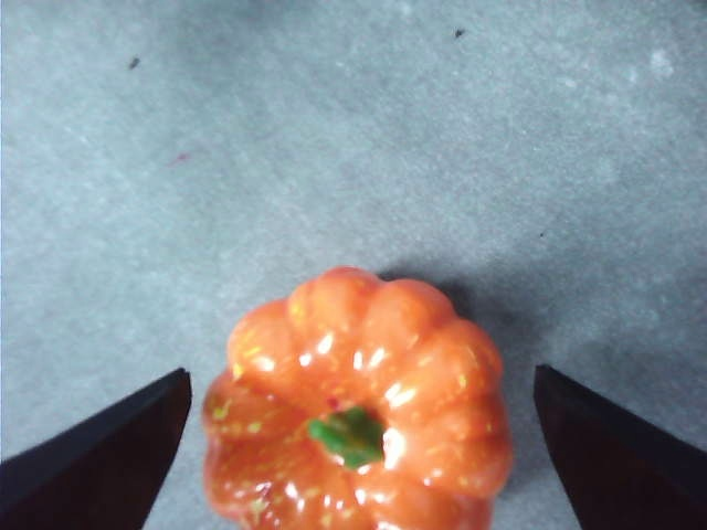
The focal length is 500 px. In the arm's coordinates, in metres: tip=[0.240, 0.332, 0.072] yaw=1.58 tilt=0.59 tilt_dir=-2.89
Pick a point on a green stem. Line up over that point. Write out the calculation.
Green stem: pixel (349, 433)
Going straight down, the gripper lands at: (366, 383)
Gap right in the image ≈ -0.002 m
Gap up in the image ≈ -0.010 m
Image right, in the arm's axes = (cos(yaw), sin(yaw)) = (cos(1.58), sin(1.58)) = (-0.009, 1.000)
Image up, in the arm's axes = (-sin(yaw), cos(yaw)) = (-1.000, -0.009)
Move = gap right * image right + gap up * image up = -0.002 * (-0.009, 1.000) + (-0.010) * (-1.000, -0.009) = (0.010, -0.002) m
Goal = tip + move = (0.240, 0.332) + (0.010, -0.002) = (0.250, 0.330) m
Length of the move = sqrt(0.010^2 + (-0.002)^2) = 0.010 m
Lined up to begin with (within 0.02 m)? 0.010 < 0.02, so yes
